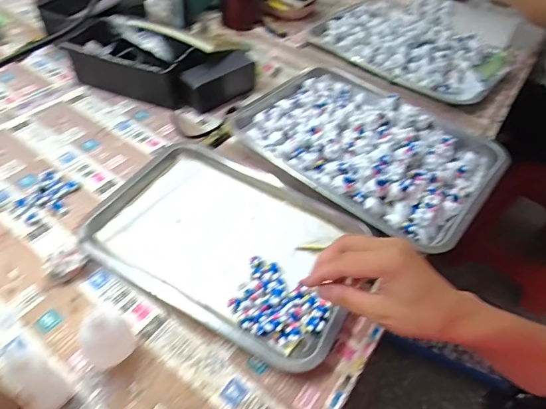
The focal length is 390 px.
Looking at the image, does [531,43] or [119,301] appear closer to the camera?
[119,301]

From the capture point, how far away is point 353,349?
1.300ft

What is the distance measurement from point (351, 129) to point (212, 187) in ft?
0.71

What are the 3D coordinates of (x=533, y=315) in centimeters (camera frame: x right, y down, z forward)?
(82.3, 34.9, 124.0)

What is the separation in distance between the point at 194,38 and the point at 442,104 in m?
0.40

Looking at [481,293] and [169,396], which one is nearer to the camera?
[169,396]

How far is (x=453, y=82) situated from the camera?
648 millimetres

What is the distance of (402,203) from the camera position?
1.573 feet

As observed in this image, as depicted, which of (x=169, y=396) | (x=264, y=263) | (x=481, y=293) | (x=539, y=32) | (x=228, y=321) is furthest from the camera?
(x=481, y=293)

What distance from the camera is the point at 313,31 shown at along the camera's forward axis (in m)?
0.75

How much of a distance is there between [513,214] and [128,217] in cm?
137.2

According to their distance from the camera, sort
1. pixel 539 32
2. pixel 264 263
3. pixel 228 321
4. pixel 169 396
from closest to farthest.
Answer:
pixel 169 396 → pixel 228 321 → pixel 264 263 → pixel 539 32

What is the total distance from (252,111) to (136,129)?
178mm

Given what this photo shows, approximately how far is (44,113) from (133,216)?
10.76 inches

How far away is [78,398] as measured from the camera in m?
0.35

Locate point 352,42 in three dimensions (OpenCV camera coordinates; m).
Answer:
(0.143, -0.292, 0.707)

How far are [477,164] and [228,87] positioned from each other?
15.63 inches

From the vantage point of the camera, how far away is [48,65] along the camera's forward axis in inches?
27.80

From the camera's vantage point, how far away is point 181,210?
49.6 cm

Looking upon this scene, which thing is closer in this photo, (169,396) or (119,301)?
(169,396)

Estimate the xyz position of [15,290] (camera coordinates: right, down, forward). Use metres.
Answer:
(-0.269, 0.090, 0.411)

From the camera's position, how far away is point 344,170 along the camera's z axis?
50.2 cm

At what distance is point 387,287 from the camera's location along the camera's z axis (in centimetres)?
31.6
